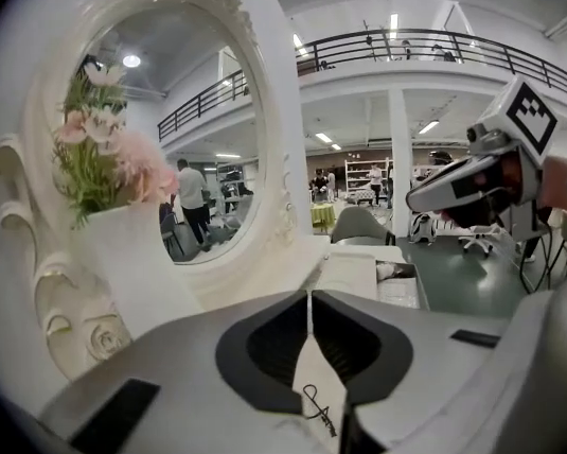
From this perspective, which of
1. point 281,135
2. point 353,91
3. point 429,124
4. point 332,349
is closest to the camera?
point 332,349

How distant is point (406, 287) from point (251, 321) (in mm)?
436

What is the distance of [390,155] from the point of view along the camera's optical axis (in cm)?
353.0

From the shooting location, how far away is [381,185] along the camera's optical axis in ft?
11.880

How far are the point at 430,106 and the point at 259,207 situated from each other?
3.976 m

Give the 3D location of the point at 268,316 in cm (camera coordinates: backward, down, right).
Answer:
(-7.8, 4.6, -0.8)

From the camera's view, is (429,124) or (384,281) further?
(429,124)

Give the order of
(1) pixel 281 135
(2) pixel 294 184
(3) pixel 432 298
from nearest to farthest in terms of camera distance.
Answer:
(1) pixel 281 135
(2) pixel 294 184
(3) pixel 432 298

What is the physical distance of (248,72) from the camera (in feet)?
1.120

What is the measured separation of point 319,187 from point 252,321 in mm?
4034

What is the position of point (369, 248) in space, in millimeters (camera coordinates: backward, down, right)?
(-620, 98, 360)

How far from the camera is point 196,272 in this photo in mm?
255

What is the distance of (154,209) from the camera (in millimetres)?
129

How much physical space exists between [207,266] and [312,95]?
2.931 metres

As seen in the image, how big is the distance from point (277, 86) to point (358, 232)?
1.160 m

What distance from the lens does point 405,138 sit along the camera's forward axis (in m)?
1.709

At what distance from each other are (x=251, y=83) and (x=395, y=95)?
2.549m

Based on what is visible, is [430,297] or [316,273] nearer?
[316,273]

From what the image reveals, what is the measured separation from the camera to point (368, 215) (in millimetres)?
1221

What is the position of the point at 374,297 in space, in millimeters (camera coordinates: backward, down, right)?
(-294, 153, 187)

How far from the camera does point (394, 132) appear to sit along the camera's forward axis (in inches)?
69.01

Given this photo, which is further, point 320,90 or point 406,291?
point 320,90

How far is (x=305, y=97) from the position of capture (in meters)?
2.156
